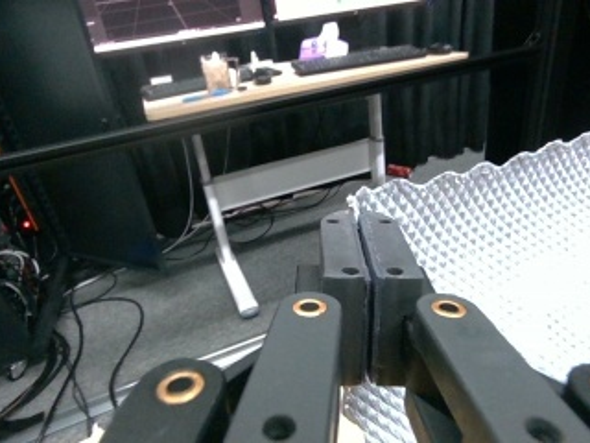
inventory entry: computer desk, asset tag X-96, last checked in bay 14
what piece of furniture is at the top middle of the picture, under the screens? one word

desk

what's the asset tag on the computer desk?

the computer desk's asset tag is X-96.

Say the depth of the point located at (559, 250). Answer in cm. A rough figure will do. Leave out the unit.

19

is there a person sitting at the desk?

no, nobody's there

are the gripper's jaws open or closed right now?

closed, pressed together

